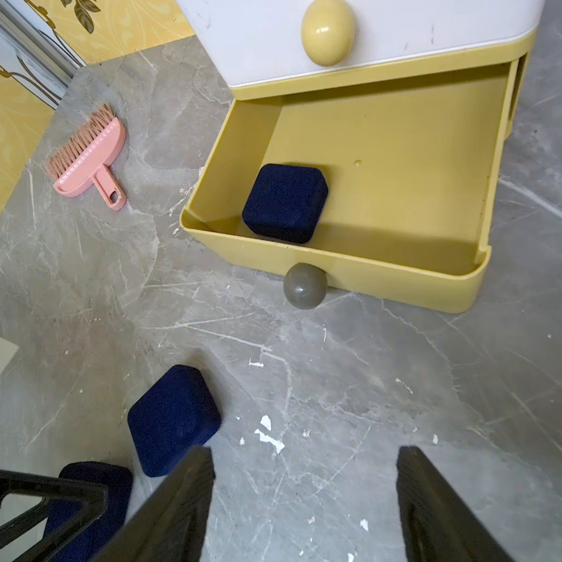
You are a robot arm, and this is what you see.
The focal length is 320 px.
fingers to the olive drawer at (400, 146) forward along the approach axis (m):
0.21
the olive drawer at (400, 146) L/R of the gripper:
right
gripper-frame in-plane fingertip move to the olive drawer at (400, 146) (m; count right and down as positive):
(0.08, -0.07)
